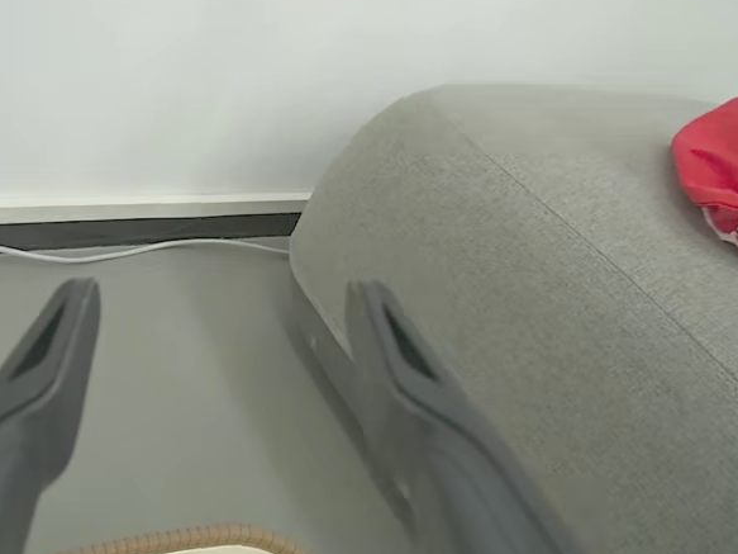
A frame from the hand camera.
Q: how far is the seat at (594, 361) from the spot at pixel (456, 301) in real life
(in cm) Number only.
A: 9.8
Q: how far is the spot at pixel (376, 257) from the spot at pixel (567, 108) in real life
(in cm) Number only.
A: 19.7
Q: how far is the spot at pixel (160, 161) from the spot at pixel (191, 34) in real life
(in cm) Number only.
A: 14.0
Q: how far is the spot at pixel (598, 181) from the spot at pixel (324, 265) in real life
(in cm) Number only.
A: 21.9
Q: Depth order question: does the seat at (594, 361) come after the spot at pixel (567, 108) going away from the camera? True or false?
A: false
